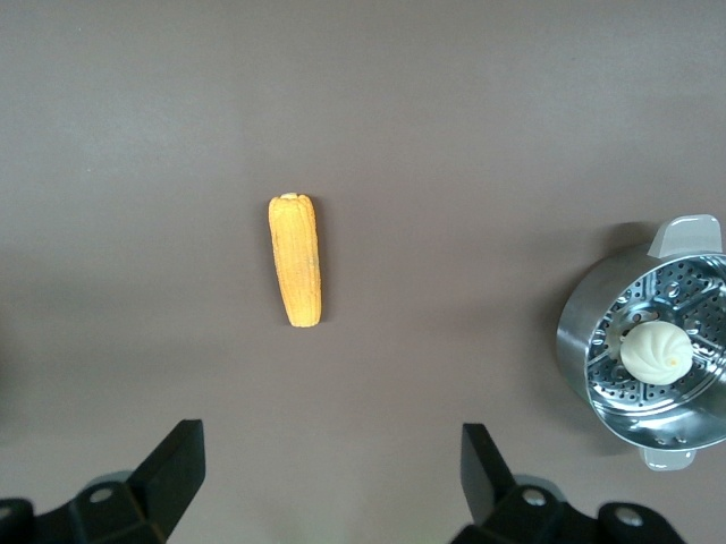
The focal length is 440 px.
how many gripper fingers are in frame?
two
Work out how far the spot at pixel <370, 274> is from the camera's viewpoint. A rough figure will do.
54 cm or so.
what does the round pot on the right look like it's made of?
shiny metal, probably steel
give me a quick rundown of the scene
A yellow corn cob lies on a plain grey surface, left of center. On the right is a silver steamer-like pot with light-colored handles and a white swirled bun inside. Two black gripper fingers show at the bottom edge, not holding anything.
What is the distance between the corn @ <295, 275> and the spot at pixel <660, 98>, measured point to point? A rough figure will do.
Approximately 46 cm.
